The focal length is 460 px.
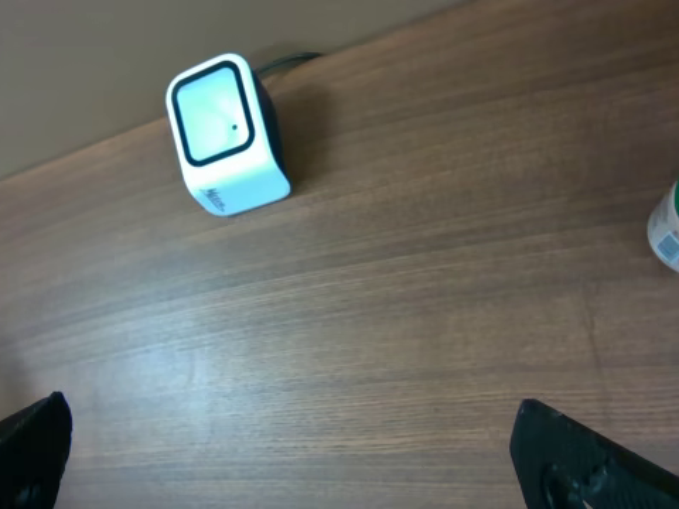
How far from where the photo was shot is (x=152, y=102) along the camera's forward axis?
0.51m

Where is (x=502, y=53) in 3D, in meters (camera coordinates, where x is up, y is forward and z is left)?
(0.178, 0.419, -0.143)

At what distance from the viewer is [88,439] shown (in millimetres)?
432

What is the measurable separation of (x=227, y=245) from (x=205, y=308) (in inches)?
2.59

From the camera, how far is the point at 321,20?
445 millimetres

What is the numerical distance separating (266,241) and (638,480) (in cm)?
38.8

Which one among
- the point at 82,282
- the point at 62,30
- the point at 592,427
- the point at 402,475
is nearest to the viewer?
the point at 592,427

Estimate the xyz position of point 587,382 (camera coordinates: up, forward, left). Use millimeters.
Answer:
(-86, 326, -166)

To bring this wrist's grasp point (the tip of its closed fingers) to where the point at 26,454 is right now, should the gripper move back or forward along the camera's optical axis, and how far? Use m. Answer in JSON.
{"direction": "back", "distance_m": 0.020}

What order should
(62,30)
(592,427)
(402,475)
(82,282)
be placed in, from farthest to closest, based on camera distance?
(82,282)
(62,30)
(402,475)
(592,427)

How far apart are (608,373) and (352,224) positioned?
0.715 feet

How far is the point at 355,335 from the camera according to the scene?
383 mm

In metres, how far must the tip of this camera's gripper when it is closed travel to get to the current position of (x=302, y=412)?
0.30

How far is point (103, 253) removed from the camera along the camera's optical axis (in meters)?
0.50

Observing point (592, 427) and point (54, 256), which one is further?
point (54, 256)

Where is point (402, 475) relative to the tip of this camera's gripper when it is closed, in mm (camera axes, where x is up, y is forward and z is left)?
(-127, 247, -56)

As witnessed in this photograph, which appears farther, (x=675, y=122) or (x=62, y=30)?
(x=62, y=30)

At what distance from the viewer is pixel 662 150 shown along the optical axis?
0.36 m

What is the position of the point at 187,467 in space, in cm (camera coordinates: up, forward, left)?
(-18.8, 39.2, 13.4)

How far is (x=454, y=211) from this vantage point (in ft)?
1.28

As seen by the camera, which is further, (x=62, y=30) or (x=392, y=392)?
(x=62, y=30)

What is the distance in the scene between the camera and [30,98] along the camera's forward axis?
0.47 meters

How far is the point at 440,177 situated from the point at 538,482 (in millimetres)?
334

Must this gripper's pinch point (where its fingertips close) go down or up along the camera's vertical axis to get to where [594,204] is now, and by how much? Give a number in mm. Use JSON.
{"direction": "up", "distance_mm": 72}

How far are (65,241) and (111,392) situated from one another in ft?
0.67

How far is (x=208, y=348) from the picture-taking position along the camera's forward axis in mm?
421

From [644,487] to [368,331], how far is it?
0.32 meters
